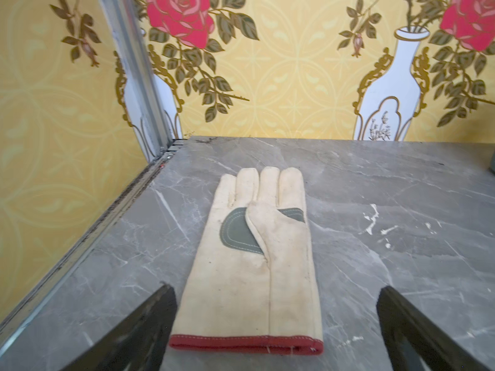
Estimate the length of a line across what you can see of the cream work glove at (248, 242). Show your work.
True span ≈ 23.4 cm
Edge pixels: (246, 351), (251, 167)
Span in pixels = √((251 − 246)² + (351 − 167)²) = 184 px
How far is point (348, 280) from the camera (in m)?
0.222
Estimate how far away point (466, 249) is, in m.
0.252
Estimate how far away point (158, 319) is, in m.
0.090
